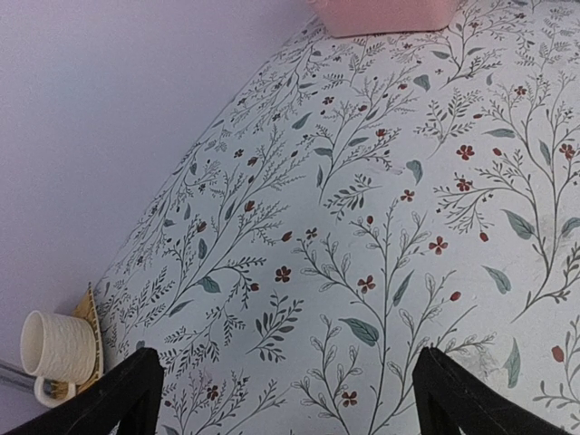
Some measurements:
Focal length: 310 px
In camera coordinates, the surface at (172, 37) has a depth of 431 millimeters.
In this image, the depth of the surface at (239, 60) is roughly 526 millimeters.
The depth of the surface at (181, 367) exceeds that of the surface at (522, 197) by 82 millimeters.
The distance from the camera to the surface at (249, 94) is 514 millimeters.
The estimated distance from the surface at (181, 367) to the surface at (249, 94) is 438 millimeters.
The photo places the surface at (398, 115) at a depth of 303 millimeters.
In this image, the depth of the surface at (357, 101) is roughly 350 millimeters.
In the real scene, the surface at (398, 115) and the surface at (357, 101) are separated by 66 millimeters, point to point.
